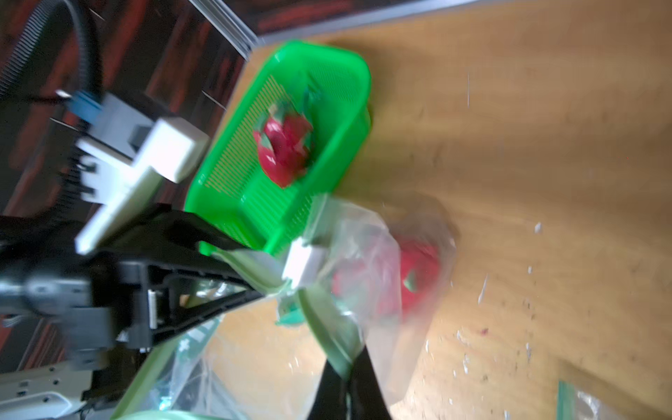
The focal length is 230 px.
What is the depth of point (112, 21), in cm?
52.5
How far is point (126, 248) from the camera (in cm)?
14.6
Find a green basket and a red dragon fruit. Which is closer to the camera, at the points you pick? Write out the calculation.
Green basket: pixel (260, 213), depth ≈ 48.7 cm
Red dragon fruit: pixel (283, 128), depth ≈ 38.2 cm
Compare the depths: 38.2 < 48.7
Closer to the camera: red dragon fruit
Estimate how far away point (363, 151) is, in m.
0.405
